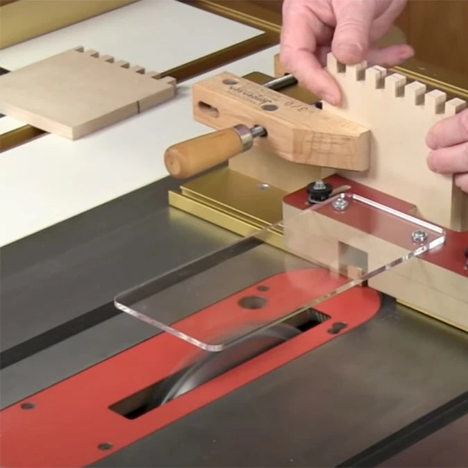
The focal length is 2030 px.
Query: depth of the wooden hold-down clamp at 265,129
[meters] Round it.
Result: The camera is 1.53 meters from the wooden hold-down clamp at 265,129.
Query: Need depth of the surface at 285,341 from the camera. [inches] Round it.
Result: It's 56 inches away.
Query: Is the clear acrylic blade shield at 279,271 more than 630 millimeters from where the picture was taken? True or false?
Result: True
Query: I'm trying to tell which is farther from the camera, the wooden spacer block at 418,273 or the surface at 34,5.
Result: The surface at 34,5 is the farther one.
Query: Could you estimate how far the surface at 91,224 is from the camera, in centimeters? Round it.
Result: Maybe 157 centimeters.
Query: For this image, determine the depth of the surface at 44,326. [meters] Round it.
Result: I'd estimate 1.44 meters.
